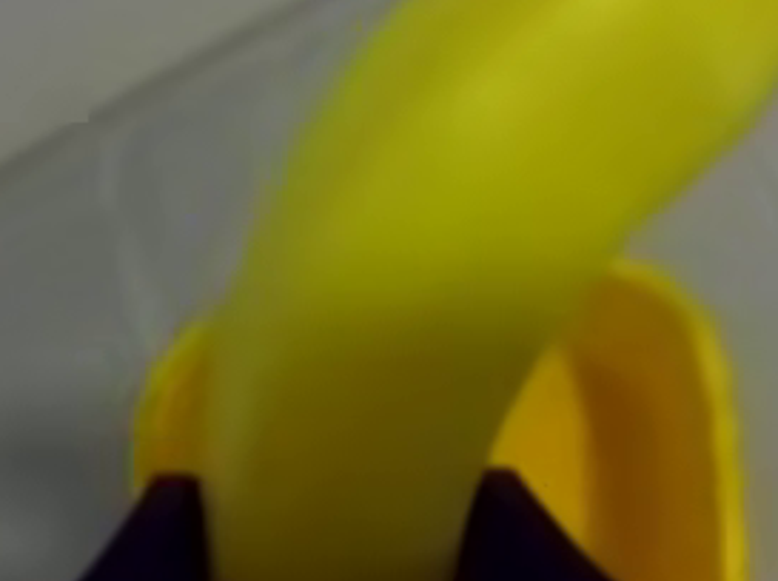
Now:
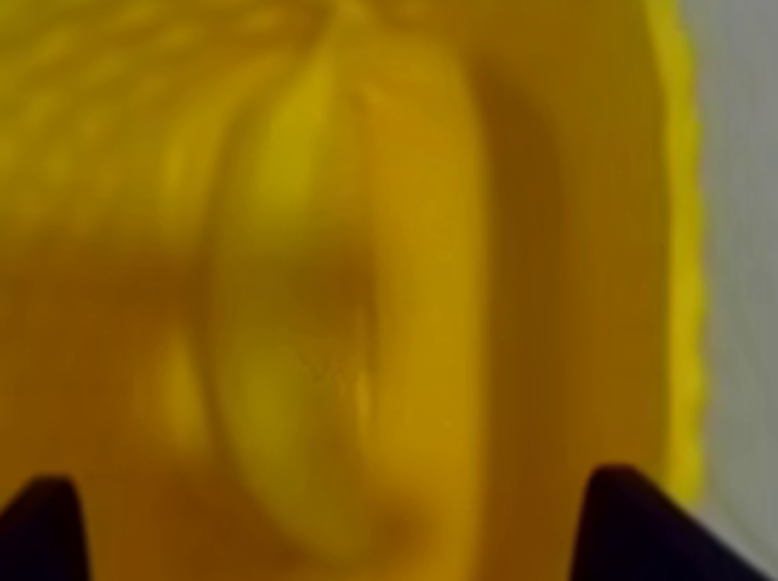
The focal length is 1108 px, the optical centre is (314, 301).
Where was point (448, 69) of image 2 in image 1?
[557, 368]
